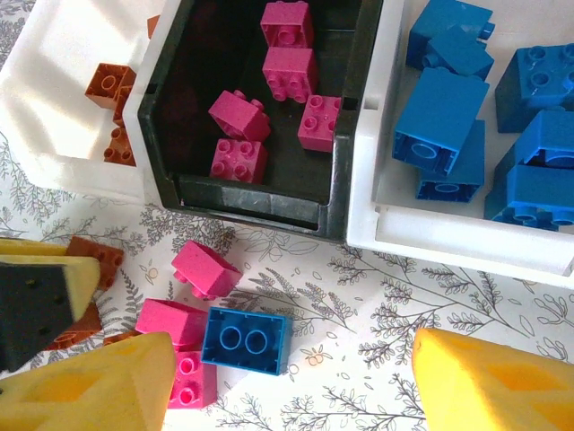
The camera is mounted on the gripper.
If the arm must stay on the far side of the pink brick @ (290, 67) from the blue brick @ (536, 81), which side of the pink brick @ (290, 67) should it be on, left or right?
Left
In Hebrew reading order, which of the blue lego @ (244, 340) or the blue brick @ (536, 81) would be read last?
The blue lego
